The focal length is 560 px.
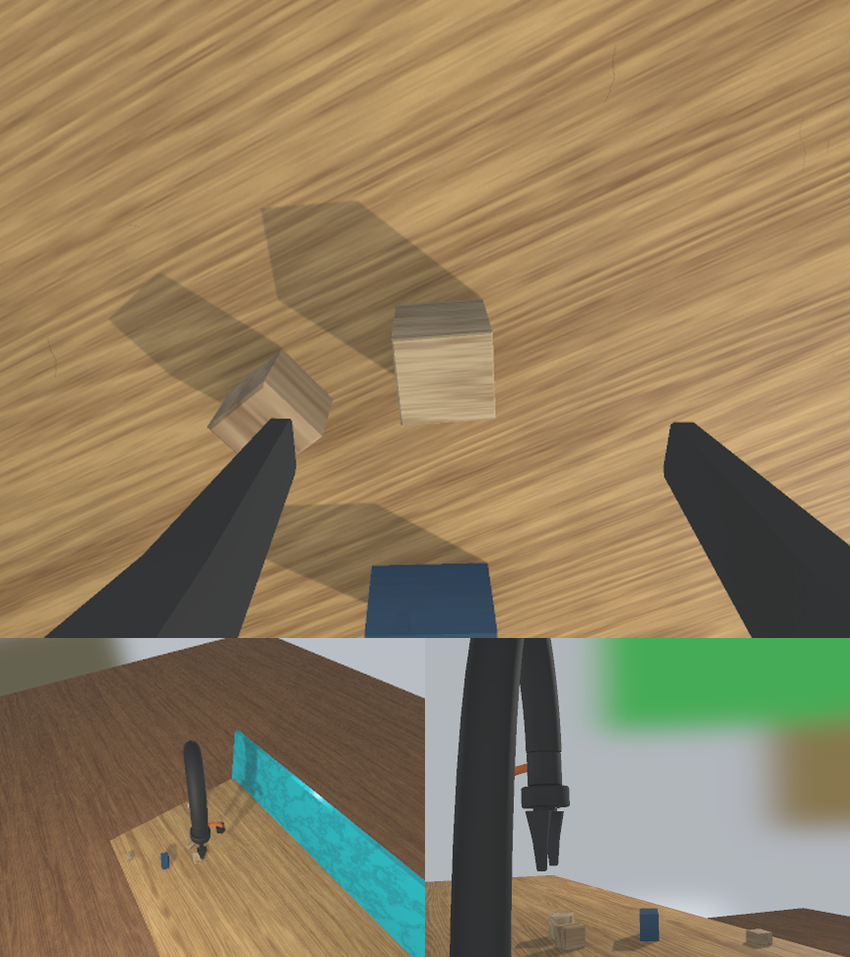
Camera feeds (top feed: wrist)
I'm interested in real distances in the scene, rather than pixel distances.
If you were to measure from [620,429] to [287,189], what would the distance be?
18.3 cm

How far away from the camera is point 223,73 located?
203 millimetres

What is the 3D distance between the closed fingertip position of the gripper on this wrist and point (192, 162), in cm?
16.0

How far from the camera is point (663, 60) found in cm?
20.2

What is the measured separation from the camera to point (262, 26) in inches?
7.78

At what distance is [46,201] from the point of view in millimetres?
220

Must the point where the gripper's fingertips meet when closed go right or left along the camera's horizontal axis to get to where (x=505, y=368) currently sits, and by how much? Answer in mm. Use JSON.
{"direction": "right", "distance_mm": 23}

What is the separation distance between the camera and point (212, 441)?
262 mm

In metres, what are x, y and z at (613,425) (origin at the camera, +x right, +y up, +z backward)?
(0.088, -0.050, -0.260)

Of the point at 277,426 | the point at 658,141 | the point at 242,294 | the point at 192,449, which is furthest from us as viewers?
the point at 192,449

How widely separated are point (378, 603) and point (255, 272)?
16.8cm

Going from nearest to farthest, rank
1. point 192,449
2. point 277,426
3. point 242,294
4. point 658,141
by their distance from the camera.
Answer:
point 277,426 → point 658,141 → point 242,294 → point 192,449

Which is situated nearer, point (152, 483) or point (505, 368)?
point (505, 368)

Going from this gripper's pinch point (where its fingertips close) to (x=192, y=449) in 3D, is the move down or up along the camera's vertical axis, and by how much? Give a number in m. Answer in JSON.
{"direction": "down", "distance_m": 0.032}

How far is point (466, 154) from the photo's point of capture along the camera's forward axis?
0.214 m

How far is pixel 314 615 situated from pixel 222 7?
0.958 feet

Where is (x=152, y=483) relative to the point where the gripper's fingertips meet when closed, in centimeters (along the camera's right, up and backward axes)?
(-14.5, -5.1, -14.0)

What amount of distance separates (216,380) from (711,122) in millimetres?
229

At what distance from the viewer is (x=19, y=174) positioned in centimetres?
21.6

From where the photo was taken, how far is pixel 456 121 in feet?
0.688

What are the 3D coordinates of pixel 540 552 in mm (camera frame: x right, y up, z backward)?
(60, -120, -287)

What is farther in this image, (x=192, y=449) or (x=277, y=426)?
(x=192, y=449)

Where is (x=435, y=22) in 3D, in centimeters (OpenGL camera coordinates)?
(0.4, 10.5, -19.8)

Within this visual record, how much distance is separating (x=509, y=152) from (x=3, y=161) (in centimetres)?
19.5

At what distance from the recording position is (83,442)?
10.29 inches

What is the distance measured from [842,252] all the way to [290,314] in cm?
23.1
